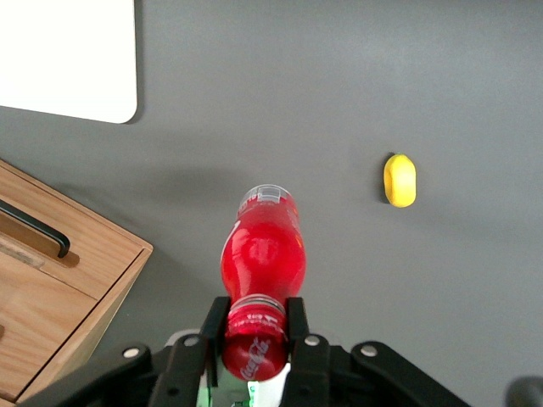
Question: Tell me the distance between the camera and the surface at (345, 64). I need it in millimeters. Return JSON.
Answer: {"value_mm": 475}

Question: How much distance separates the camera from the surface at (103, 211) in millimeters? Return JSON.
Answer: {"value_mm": 587}

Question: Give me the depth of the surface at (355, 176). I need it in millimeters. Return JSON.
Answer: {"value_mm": 543}

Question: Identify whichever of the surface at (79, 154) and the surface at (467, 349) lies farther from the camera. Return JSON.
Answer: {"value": "surface at (467, 349)"}

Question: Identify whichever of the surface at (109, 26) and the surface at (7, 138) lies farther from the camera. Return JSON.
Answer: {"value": "surface at (7, 138)"}

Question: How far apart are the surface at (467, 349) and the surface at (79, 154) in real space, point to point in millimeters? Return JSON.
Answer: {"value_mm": 853}

